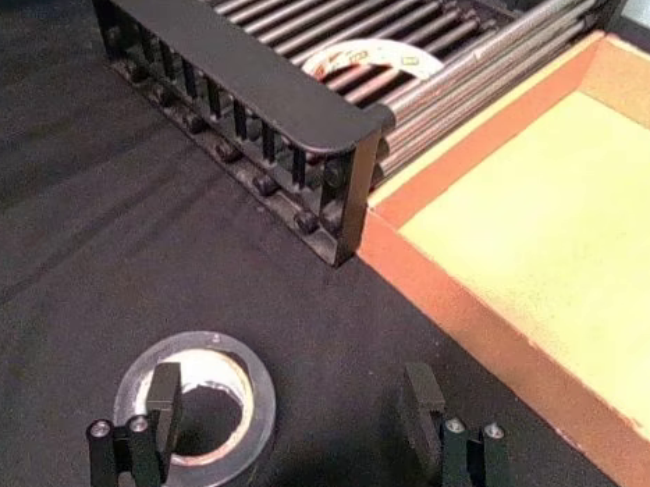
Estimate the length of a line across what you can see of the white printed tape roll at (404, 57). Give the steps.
Physical size: about 7.7 cm
Edges: (308, 60), (436, 58)
Apparent size = sqrt((436 - 308)^2 + (60 - 58)^2) = 128 px
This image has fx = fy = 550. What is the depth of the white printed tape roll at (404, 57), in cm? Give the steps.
Depth = focal length * physical size / apparent size = 550 * 7.7 / 128 = 33.1 cm
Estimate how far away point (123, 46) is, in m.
0.35
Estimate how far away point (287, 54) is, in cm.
35.7
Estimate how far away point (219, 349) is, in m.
0.21
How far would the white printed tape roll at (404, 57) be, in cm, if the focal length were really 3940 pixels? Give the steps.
Depth = focal length * physical size / apparent size = 3940 * 7.7 / 128 = 237.0 cm
